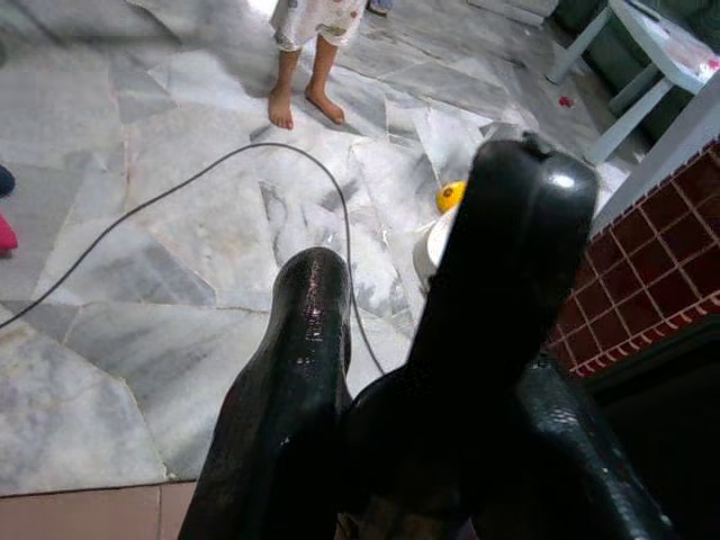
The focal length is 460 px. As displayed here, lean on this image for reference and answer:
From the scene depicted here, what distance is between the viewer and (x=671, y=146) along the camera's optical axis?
790 mm

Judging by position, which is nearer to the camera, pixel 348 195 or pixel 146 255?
pixel 146 255

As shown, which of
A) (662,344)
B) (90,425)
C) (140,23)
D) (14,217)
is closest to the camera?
(662,344)

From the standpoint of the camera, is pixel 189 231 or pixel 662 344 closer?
pixel 662 344

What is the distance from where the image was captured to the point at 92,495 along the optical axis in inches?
27.40

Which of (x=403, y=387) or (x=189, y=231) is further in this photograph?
(x=189, y=231)

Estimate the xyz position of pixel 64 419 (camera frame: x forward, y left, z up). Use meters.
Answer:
(0.728, 0.485, -0.242)

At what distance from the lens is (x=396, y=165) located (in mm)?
1388

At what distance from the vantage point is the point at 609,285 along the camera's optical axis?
64.4 cm

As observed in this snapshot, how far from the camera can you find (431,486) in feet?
0.211

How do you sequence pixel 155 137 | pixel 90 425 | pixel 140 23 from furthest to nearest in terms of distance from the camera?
pixel 140 23
pixel 155 137
pixel 90 425

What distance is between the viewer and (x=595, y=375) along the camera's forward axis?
693mm

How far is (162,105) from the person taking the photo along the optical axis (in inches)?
45.22

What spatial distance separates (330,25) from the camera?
117.4 cm

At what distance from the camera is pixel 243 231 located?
1.040 metres

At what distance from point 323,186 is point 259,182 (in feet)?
0.571

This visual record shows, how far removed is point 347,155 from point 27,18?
2.851 ft

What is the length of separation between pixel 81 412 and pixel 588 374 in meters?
0.803

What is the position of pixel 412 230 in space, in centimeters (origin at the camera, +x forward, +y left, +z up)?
(126.4, -13.1, 10.8)

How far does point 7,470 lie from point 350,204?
87.9 cm

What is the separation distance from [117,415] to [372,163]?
36.47 inches

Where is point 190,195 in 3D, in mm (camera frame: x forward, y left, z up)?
(1036, 398, 169)

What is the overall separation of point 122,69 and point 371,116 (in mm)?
723
